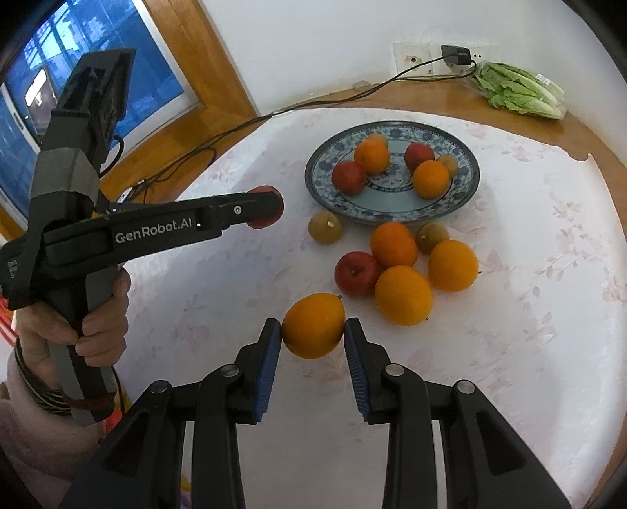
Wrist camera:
the spot at pixel (x=390, y=160) distance to camera:
0.232 m
the spot at pixel (x=361, y=311) depth value:
0.163 m
dist the spot at pixel (x=312, y=378) to the spot at pixel (x=306, y=161):
0.243 m
how much farther the spot at pixel (x=222, y=300) is than the spot at pixel (x=125, y=217):
0.134 m
foreground pick, the spot at pixel (x=306, y=161) vs the spot at pixel (x=312, y=378):
the spot at pixel (x=312, y=378)
the spot at pixel (x=390, y=160)–the spot at pixel (x=361, y=311) distance:
0.166 m
camera-to-spot at pixel (x=486, y=125) distance:
0.243 m
